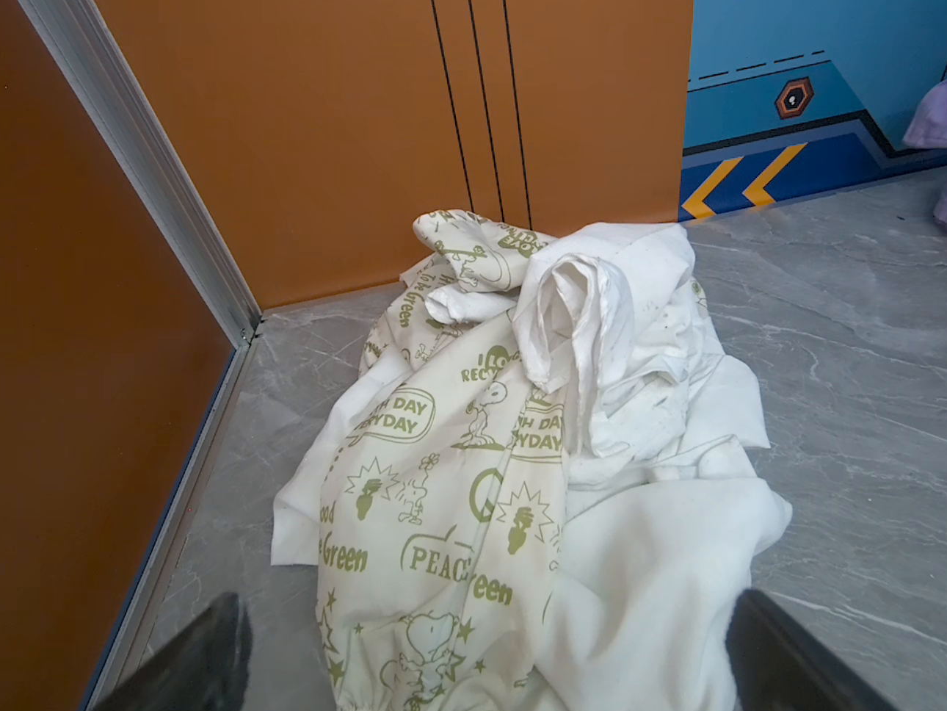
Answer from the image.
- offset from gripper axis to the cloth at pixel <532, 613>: 2.2 centimeters to the right, 15.2 centimeters down
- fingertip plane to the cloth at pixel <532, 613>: 11.2 centimeters
